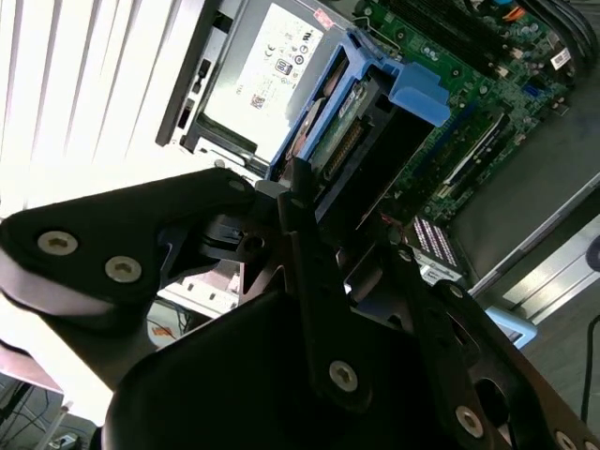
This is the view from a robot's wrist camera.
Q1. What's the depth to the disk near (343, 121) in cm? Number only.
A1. 14

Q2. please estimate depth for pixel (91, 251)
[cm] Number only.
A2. 7

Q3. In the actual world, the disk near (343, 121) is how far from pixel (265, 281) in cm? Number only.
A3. 7

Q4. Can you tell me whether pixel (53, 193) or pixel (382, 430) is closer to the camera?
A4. pixel (382, 430)

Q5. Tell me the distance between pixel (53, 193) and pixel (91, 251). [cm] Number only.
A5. 58

